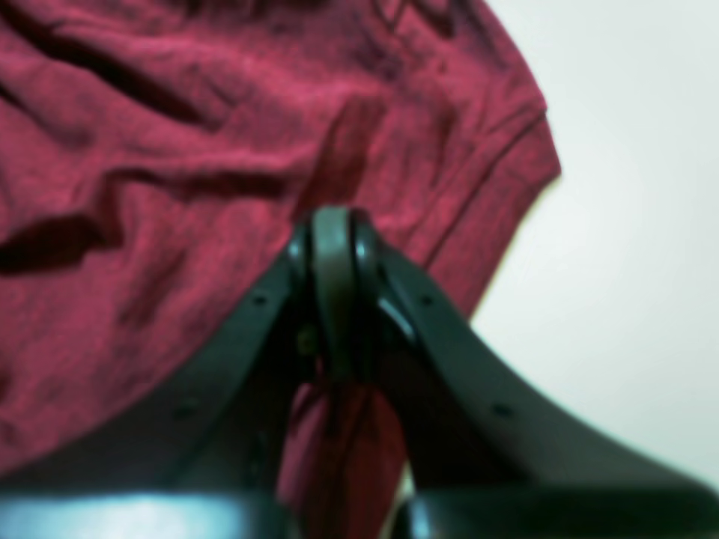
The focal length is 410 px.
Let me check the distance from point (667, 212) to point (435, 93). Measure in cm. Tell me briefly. roughly 8.5 cm
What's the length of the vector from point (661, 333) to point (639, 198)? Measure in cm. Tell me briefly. 4.2 cm or so.
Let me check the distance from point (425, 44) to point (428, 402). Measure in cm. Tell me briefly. Around 14.0 cm.
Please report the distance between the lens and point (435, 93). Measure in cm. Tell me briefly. 15.2 cm, roughly.
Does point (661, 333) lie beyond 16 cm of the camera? No.
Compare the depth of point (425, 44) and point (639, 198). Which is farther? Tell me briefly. I think point (425, 44).
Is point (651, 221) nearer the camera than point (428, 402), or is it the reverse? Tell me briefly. Point (428, 402) is in front.
